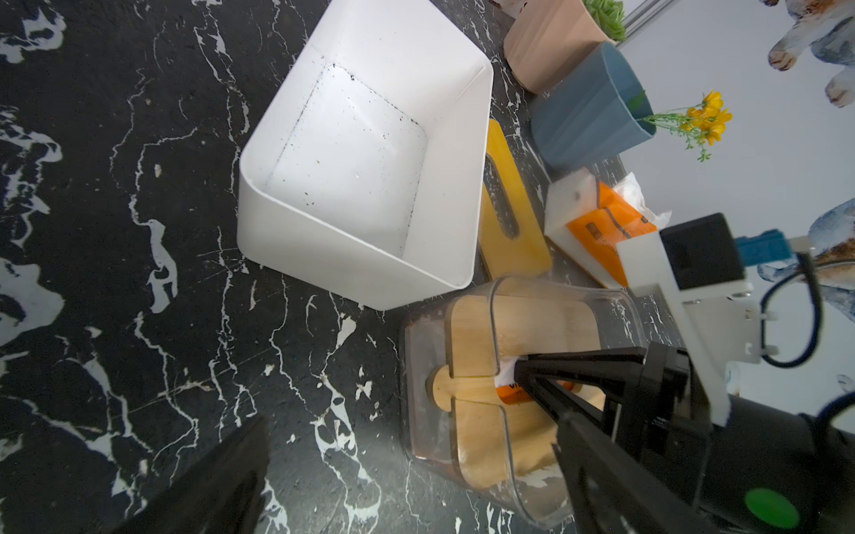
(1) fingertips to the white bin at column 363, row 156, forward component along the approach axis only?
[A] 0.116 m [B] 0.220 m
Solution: [B]
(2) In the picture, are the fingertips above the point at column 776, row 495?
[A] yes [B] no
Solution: [A]
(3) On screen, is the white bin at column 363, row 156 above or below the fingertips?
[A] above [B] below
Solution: [A]
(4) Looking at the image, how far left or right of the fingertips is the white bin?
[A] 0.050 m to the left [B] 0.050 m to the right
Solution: [A]
